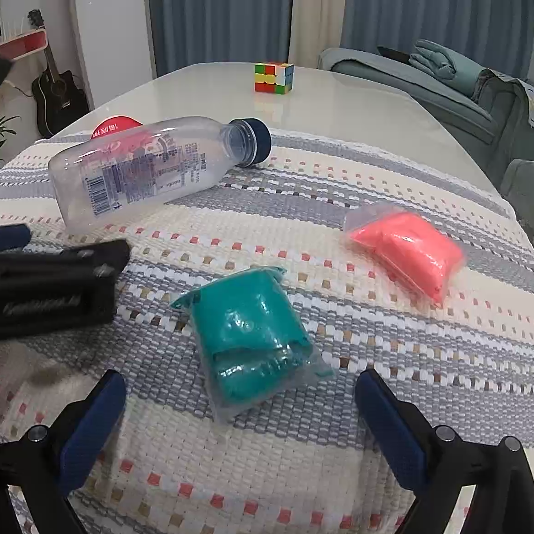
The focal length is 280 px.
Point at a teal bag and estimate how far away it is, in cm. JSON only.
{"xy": [253, 344], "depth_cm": 9.6}
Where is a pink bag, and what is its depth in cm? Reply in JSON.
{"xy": [408, 247], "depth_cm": 12.7}
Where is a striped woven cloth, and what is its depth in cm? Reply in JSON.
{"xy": [326, 416], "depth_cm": 10.4}
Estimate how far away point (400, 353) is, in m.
0.119
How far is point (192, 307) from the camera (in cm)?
11.2
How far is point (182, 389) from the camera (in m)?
0.112
